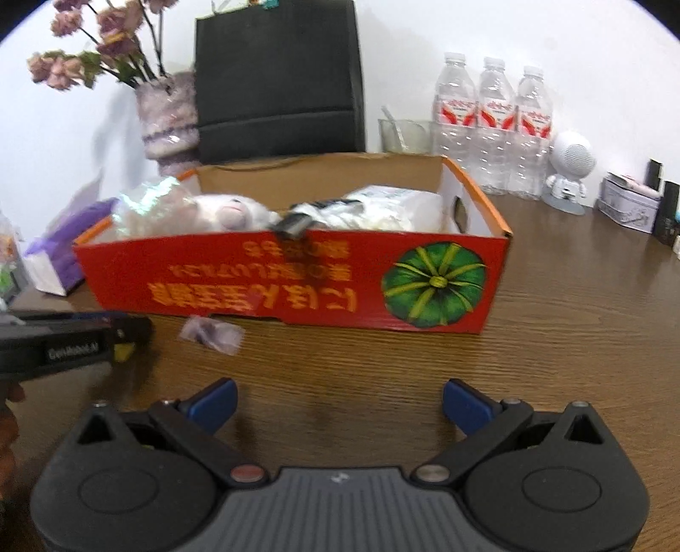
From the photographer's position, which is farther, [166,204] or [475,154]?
[475,154]

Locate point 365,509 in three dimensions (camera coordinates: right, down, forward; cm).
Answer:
(0.4, 3.5, 4.6)

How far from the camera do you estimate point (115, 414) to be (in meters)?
0.068

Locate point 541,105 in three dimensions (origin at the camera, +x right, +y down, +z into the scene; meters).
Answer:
(0.297, -0.298, 0.327)

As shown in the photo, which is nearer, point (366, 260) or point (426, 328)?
point (366, 260)

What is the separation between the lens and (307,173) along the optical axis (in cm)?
35.6

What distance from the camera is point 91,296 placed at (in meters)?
0.261

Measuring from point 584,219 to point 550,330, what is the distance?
13.24 inches

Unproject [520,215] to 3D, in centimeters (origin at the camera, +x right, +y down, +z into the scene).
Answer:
(24.5, -12.4, 36.8)

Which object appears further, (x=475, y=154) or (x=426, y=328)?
(x=475, y=154)

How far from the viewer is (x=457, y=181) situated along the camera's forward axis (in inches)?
10.65

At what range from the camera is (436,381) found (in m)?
0.163

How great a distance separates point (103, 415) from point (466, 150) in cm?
50.4

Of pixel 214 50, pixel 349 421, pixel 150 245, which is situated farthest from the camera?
pixel 214 50

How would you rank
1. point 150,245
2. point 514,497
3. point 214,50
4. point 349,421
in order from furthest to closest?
point 214,50 → point 150,245 → point 349,421 → point 514,497

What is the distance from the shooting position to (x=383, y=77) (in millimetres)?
406

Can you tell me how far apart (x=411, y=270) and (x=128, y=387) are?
18.9 cm

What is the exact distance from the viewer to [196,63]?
1.104 ft

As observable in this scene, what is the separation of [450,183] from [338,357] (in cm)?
22.3

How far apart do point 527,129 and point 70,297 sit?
2.133 ft

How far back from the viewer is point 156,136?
0.407 m

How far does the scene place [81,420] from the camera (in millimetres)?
62

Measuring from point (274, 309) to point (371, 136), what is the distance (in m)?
0.401
